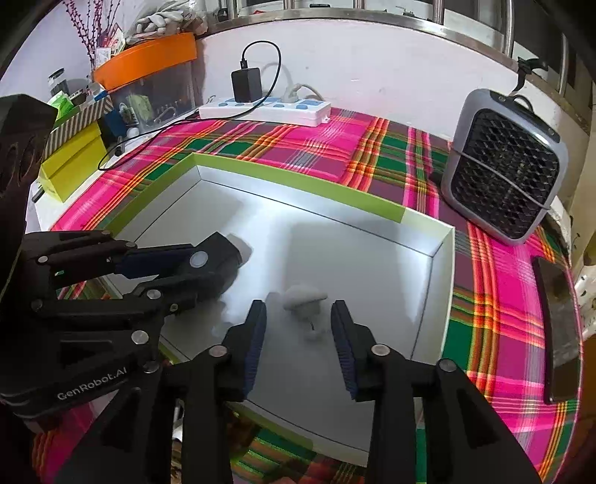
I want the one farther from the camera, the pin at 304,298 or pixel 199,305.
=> Pixel 199,305
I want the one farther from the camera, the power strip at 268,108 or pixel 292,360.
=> The power strip at 268,108
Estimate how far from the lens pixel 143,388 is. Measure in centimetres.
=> 5.1 centimetres
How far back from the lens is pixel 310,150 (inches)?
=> 10.5 inches
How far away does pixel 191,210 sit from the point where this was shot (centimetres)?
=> 19.6 centimetres
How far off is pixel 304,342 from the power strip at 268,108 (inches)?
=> 13.8 inches
